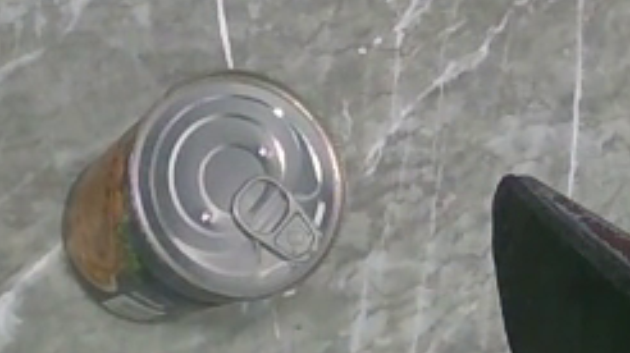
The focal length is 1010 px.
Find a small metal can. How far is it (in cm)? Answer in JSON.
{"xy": [213, 203], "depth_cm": 31.6}
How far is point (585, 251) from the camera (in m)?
0.109
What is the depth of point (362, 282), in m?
0.445
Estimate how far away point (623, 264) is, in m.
0.104
